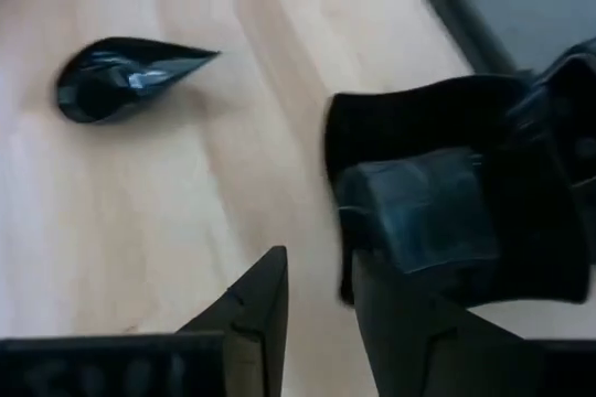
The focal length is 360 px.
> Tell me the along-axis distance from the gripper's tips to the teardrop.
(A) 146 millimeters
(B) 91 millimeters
B
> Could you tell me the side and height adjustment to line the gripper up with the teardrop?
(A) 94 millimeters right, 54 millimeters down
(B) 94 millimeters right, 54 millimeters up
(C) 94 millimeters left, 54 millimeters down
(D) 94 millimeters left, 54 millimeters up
D
